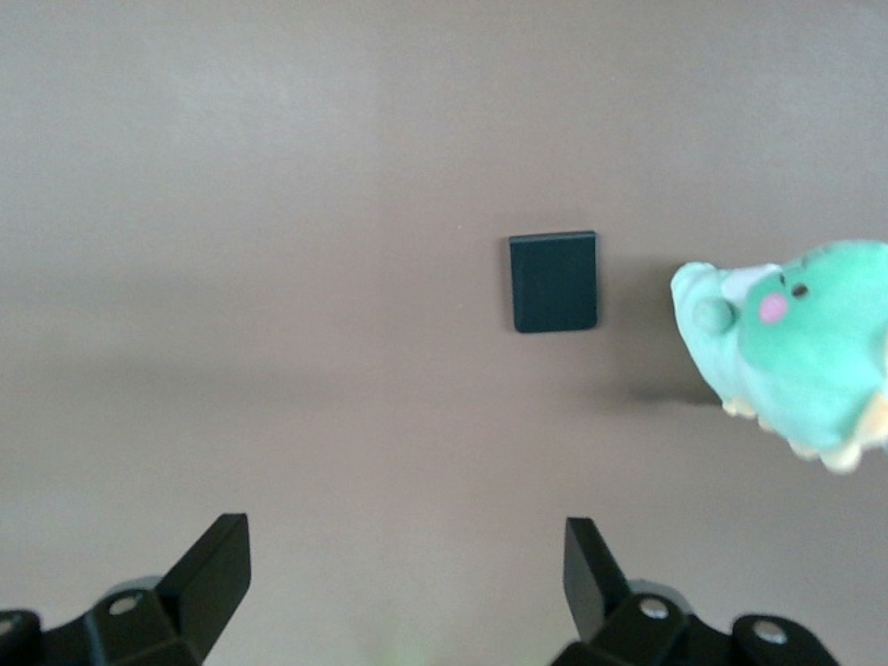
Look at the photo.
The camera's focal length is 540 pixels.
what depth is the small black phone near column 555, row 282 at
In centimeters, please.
45.8 centimeters
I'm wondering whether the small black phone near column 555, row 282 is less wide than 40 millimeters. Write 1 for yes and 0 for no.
0
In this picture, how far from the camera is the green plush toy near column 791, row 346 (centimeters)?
30.3 centimeters
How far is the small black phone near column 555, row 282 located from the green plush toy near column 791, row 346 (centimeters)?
19.4 centimeters
